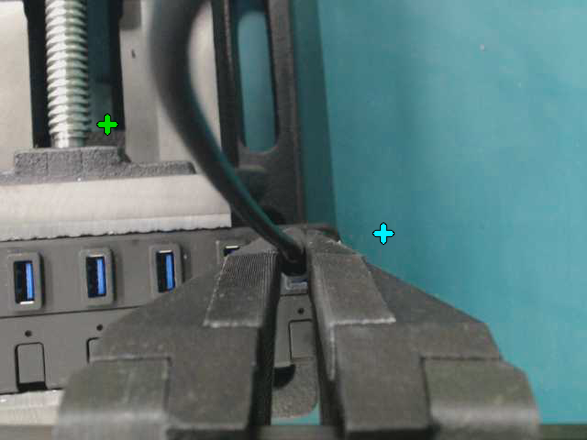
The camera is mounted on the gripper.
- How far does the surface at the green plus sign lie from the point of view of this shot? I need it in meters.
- about 0.238 metres
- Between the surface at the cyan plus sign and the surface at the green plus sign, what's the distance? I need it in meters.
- about 0.122 metres
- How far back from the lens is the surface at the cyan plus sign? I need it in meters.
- about 0.253 metres
